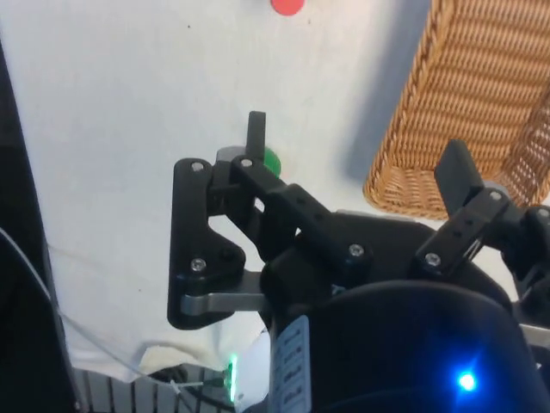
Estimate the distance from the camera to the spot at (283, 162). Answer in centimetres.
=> approximately 61.0 cm
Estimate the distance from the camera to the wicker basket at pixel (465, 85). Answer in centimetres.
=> approximately 53.1 cm
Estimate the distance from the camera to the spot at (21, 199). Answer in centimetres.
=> approximately 127.5 cm
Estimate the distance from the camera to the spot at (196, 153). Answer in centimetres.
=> approximately 60.2 cm
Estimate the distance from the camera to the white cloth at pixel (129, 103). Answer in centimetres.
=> approximately 56.0 cm
